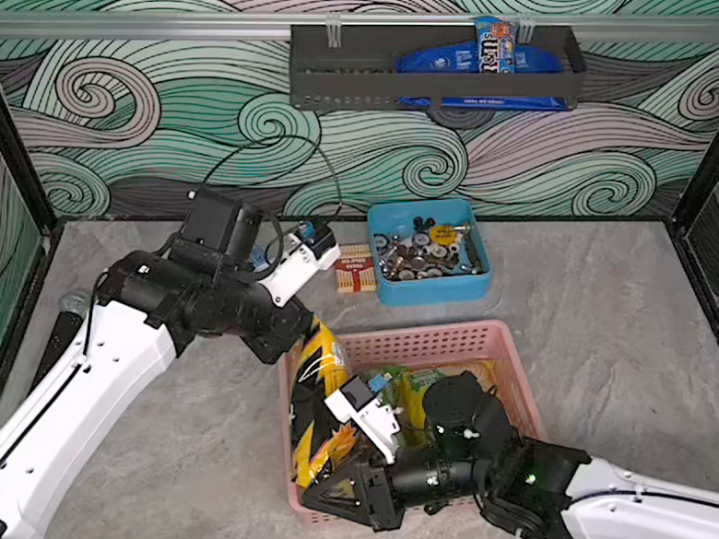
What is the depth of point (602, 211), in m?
1.270
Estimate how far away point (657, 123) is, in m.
1.124
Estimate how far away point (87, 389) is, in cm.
47.6
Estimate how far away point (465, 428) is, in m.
0.592
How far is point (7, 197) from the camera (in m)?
1.157
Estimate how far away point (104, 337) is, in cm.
50.1
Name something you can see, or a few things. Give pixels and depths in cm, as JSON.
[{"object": "assorted small parts in tray", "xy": [430, 251], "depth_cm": 117.4}, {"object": "blue snack package on shelf", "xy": [495, 50], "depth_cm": 91.5}]
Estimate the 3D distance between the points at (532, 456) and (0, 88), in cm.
95.7
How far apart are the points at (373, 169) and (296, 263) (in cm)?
56.1
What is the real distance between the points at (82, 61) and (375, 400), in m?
0.722
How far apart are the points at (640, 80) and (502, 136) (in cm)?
22.6
